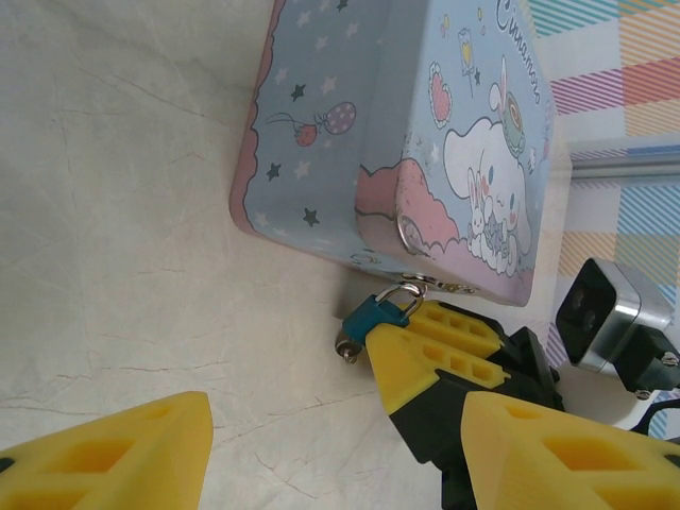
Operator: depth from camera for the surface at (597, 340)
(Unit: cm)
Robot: 18
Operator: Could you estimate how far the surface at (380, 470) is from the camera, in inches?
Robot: 11
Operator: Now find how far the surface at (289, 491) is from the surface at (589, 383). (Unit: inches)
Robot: 6
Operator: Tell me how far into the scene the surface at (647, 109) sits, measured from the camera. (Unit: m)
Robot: 0.61
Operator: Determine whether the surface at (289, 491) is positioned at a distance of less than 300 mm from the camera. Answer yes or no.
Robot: Yes
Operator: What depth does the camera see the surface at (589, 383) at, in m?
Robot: 0.20
